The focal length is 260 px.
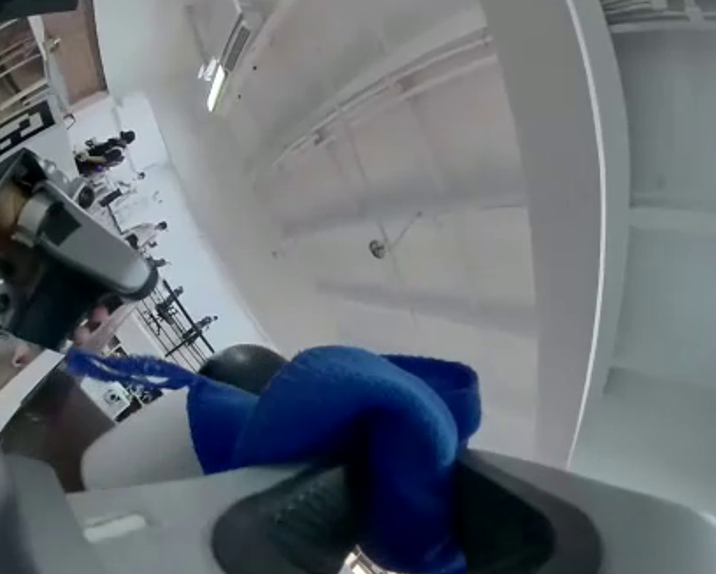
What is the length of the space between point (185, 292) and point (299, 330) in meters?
3.00

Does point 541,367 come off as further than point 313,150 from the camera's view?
No

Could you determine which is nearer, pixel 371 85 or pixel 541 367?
pixel 541 367

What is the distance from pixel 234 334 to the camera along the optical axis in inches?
262.41

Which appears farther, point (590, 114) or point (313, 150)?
point (313, 150)

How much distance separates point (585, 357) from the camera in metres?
0.71

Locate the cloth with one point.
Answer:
(360, 434)

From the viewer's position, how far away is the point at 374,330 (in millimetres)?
4878

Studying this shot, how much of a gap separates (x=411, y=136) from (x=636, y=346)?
10.369 ft

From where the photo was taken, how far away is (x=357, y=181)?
3.42 meters

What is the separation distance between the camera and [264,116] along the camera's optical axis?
4023 millimetres

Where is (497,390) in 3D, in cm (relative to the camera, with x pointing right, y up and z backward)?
(198.7, -149.3, -328.3)

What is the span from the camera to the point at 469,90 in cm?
186.0

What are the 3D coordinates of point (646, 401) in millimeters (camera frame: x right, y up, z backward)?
(2922, -1126, -1572)

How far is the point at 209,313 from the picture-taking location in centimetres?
641.9

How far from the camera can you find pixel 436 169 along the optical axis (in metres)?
2.52

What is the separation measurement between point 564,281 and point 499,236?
1884 mm

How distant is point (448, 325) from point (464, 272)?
3.055 feet
